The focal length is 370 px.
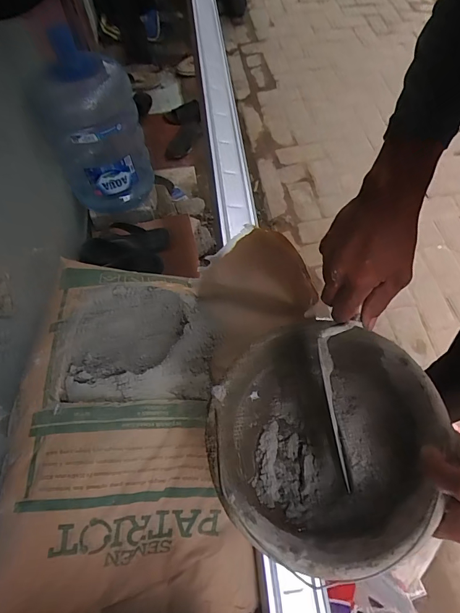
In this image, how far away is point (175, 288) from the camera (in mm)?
680

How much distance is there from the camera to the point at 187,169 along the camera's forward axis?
58.58 inches

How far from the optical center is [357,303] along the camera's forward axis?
14.72 inches

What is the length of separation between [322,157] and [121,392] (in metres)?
1.294

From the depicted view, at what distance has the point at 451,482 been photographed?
1.035ft

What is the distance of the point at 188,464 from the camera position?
513mm

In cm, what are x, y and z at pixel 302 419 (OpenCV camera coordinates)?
(9.1, 14.1, 46.4)

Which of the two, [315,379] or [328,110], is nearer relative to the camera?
[315,379]

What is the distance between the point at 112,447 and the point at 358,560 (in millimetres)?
313

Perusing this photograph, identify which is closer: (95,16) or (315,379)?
(315,379)

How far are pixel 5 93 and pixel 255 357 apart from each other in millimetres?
998

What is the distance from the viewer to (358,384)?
18.21 inches

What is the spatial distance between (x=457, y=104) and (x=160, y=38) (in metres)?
2.123

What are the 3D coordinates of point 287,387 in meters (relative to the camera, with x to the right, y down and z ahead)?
(0.074, 0.104, 0.479)

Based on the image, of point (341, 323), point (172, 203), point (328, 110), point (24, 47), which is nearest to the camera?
point (341, 323)

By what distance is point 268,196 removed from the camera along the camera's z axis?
1.404m

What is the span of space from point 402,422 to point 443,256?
105.4 centimetres

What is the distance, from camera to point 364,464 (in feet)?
1.345

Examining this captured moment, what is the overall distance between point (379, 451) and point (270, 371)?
15.4 cm

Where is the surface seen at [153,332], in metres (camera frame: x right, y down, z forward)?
(-0.133, 0.046, 0.644)

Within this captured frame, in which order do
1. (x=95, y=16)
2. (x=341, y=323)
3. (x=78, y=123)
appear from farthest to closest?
(x=95, y=16) → (x=78, y=123) → (x=341, y=323)

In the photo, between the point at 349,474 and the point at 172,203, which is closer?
the point at 349,474

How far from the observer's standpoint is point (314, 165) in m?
1.462
